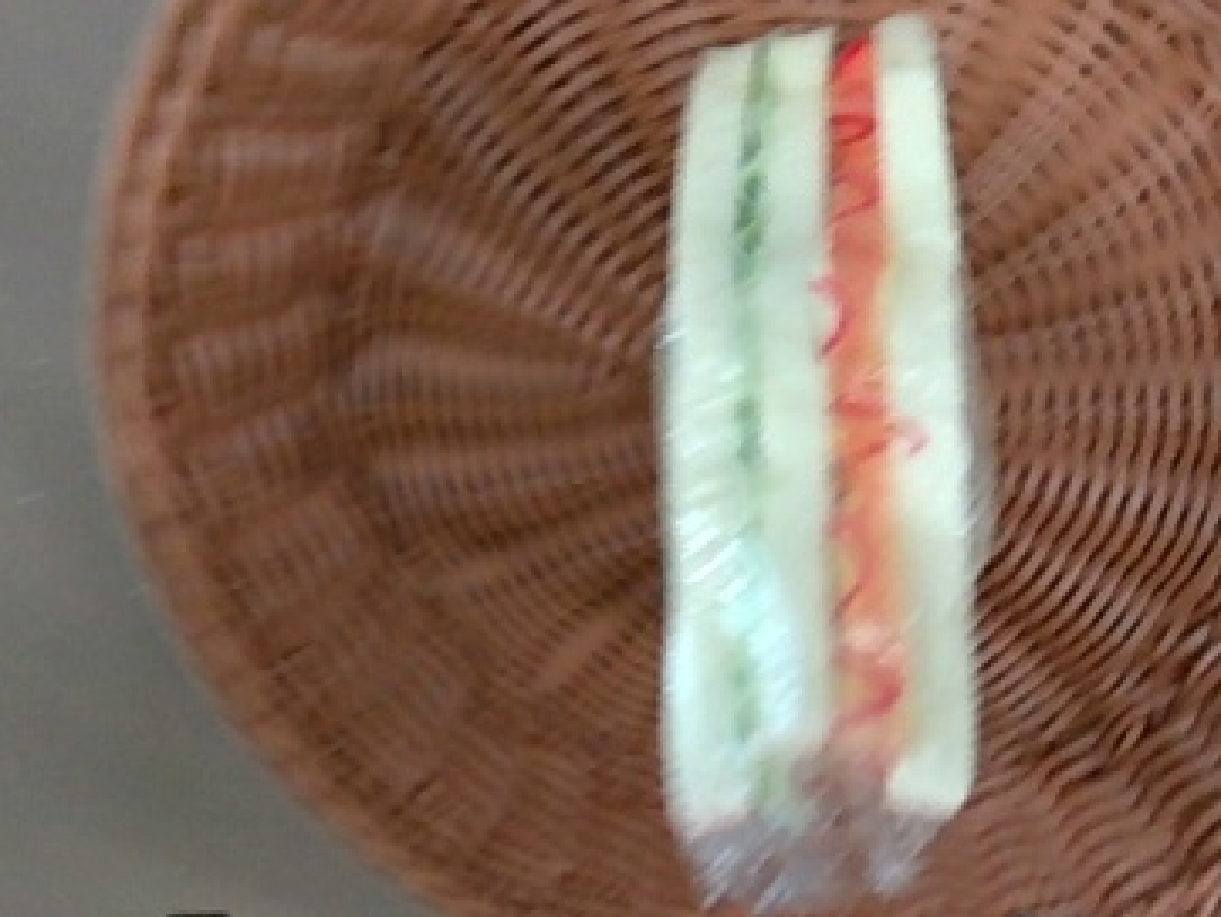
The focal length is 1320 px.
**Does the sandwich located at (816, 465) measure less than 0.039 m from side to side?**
No

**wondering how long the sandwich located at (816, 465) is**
Estimated 0.160 m.

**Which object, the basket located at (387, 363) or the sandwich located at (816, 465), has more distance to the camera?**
The basket, I'd say.

